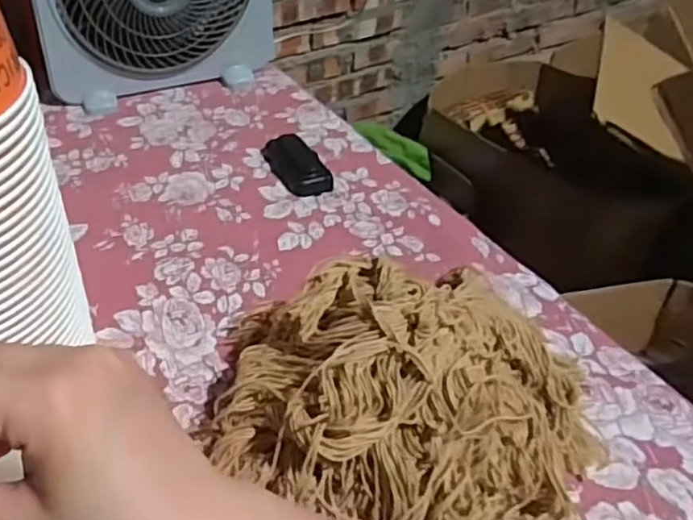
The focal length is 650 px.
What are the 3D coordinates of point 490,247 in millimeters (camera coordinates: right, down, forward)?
(138, -15, 685)

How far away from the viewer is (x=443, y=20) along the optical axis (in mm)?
1483

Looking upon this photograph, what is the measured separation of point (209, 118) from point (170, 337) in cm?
38.8

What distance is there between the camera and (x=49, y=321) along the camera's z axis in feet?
1.512

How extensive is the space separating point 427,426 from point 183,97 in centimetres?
62.0

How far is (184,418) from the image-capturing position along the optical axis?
1.653ft

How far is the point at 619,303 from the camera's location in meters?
1.103

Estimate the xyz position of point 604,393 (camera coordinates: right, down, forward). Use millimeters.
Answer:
(197, 103, 568)

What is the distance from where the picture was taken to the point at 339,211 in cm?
71.1

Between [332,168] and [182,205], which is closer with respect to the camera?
[182,205]

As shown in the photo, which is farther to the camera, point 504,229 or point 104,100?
point 504,229

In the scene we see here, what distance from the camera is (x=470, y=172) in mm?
1317

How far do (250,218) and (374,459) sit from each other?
33.6 cm

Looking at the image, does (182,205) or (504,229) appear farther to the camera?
(504,229)

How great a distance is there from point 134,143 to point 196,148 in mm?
81

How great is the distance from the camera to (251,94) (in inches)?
35.09

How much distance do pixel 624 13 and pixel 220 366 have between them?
1807 mm

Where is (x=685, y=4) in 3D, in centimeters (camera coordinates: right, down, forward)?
(58.4, -45.5, 123.8)

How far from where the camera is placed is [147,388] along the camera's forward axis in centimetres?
24.5

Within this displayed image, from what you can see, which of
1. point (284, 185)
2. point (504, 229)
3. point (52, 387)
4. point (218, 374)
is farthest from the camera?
point (504, 229)

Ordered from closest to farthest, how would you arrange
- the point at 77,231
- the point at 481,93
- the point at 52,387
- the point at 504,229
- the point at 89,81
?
the point at 52,387 < the point at 77,231 < the point at 89,81 < the point at 504,229 < the point at 481,93

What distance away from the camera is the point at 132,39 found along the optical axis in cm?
80.8

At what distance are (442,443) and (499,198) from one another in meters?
0.901
